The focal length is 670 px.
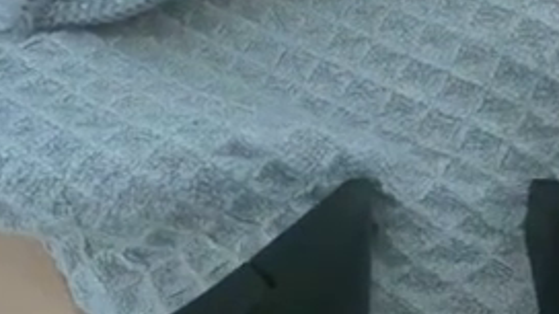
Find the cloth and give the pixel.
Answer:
(446, 269)

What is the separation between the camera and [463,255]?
0.112 metres

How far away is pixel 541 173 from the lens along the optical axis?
0.108 metres

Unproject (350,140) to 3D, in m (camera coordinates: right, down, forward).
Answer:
(0.013, -0.003, 0.121)

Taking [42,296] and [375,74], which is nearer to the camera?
[375,74]

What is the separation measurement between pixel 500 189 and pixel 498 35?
0.027 metres

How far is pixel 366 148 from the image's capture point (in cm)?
11.9

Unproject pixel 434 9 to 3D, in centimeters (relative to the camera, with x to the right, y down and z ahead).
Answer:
(2.9, -2.8, 12.1)

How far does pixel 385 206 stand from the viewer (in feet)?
0.384

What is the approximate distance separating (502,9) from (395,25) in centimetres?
2.1

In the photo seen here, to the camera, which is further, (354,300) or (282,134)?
(282,134)

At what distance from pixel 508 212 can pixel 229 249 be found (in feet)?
0.158

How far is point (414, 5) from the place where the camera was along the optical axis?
12.3 cm

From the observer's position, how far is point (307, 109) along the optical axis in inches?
5.04

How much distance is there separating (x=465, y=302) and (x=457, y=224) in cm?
1.3

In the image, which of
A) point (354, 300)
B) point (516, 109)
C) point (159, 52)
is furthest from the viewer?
point (159, 52)

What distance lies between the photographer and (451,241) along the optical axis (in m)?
0.113

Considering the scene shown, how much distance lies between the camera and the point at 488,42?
114 mm
